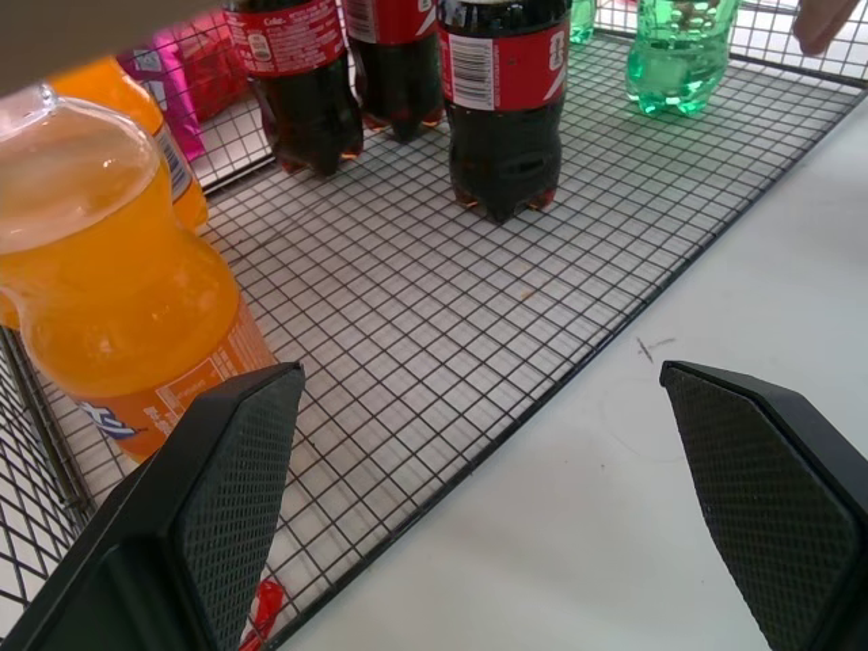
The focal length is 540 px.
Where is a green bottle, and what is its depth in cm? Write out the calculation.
Position in the image: (680, 53)
Endpoints: (633, 44), (726, 63)
Apparent span = √((726 - 633)² + (63 - 44)²) = 95 px
True span ≈ 5.9 cm
Distance = focal length × true span / apparent span = 540 × 5.9 / 95 = 33.5 cm
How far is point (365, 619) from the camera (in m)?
0.17
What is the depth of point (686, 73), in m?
0.34
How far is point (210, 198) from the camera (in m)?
0.35
